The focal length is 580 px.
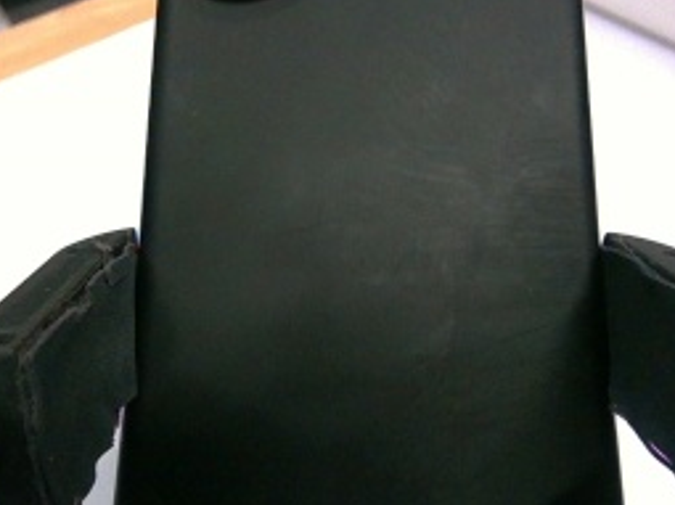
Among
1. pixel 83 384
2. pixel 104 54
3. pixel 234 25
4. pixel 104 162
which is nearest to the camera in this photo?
pixel 83 384

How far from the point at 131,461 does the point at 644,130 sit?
0.974ft

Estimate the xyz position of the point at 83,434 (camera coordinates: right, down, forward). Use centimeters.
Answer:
(-3.3, 2.4, 7.4)

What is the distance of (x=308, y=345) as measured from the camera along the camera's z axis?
88 mm

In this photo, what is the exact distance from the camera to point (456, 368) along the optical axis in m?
0.087

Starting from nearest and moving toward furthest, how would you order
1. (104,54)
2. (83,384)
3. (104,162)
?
(83,384)
(104,162)
(104,54)

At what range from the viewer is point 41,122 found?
0.309 meters

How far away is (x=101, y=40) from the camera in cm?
35.9

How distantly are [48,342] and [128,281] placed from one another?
0.023 m

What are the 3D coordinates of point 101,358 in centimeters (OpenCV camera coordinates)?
(-3.3, 1.5, 7.9)

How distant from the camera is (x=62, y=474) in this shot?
0.070m

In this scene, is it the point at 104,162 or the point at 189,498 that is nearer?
the point at 189,498

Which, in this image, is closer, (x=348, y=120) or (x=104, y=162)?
(x=348, y=120)

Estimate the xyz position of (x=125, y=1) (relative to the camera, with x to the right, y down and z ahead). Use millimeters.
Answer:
(-161, -191, 425)

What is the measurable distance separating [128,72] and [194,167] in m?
0.280

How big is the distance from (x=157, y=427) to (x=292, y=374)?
2.3 cm

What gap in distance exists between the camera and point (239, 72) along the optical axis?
3.71 inches

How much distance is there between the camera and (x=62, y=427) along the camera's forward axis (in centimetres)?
6.9

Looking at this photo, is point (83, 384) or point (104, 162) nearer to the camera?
point (83, 384)

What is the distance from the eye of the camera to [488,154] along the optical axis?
92 mm

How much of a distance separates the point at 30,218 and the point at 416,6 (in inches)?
9.28

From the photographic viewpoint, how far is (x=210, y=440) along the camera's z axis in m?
0.087
